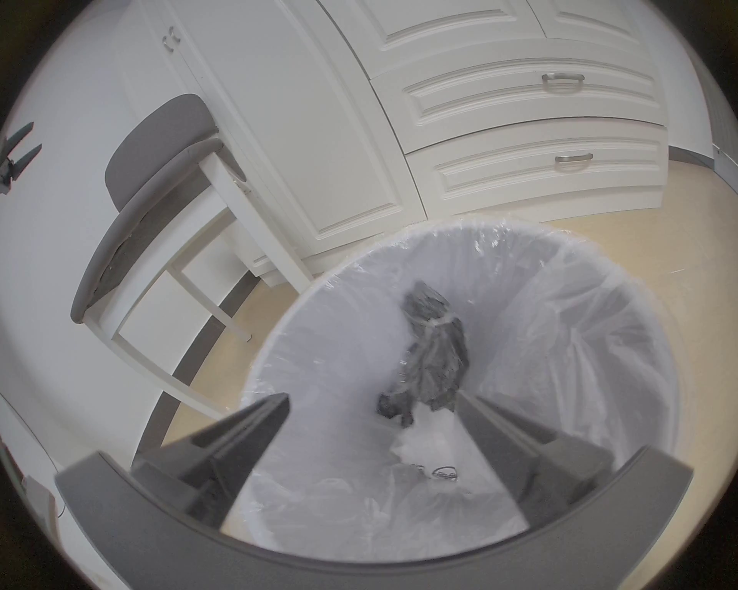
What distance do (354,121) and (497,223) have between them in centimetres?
43.6

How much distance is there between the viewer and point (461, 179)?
1.324ft

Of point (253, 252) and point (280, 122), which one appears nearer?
point (280, 122)

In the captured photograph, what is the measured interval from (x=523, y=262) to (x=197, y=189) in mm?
343

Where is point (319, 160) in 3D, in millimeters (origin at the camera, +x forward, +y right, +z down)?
(443, -125, -345)

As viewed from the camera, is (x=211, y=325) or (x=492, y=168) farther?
(x=211, y=325)

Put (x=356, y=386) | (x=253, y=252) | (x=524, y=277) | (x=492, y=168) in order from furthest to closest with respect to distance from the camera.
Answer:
(x=253, y=252) → (x=492, y=168) → (x=356, y=386) → (x=524, y=277)

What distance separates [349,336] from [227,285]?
3.426ft

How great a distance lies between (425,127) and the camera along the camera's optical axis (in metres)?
0.336

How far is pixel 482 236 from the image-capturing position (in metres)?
0.126

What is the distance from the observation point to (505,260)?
120mm

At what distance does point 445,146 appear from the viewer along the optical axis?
0.358 m

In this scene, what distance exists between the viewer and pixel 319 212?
22.19 inches

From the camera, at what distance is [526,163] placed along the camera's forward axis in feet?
1.068

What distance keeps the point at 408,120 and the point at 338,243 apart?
0.404m

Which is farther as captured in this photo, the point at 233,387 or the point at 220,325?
the point at 220,325

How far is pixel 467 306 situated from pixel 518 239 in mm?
73

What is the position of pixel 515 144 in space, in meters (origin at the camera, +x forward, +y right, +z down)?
(0.305, 0.316, -0.327)

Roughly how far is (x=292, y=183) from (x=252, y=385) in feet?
1.835

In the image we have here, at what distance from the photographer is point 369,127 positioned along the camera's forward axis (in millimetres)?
364

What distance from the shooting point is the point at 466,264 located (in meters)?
0.146

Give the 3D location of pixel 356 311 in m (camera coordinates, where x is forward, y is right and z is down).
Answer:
(0.181, -0.011, 0.014)

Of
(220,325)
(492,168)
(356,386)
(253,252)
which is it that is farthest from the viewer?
(220,325)
